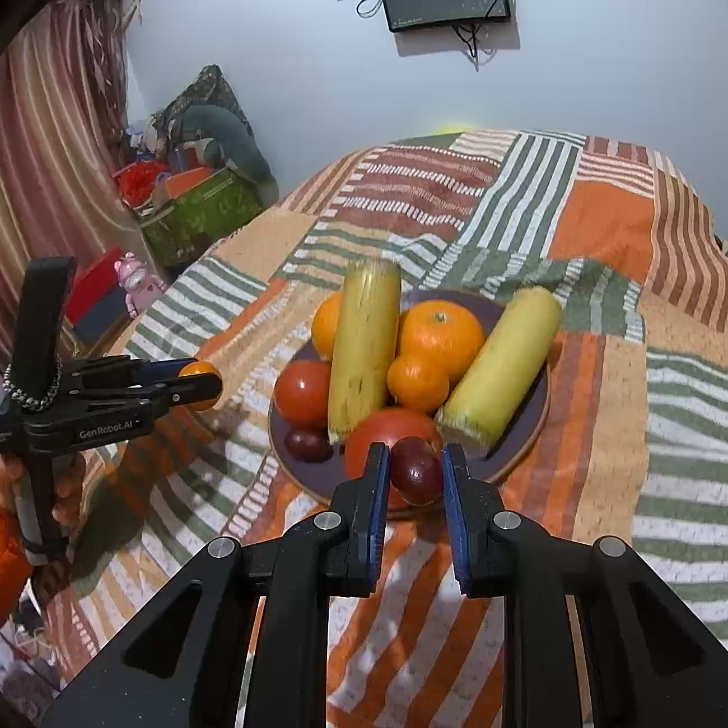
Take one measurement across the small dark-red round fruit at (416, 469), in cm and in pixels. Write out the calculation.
Real size ≈ 2.6 cm
Edges: (416, 437), (416, 505)
Apparent size = 505 - 437 = 68 px
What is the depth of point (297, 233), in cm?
42.4
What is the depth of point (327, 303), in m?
0.244
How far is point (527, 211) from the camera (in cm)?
35.7
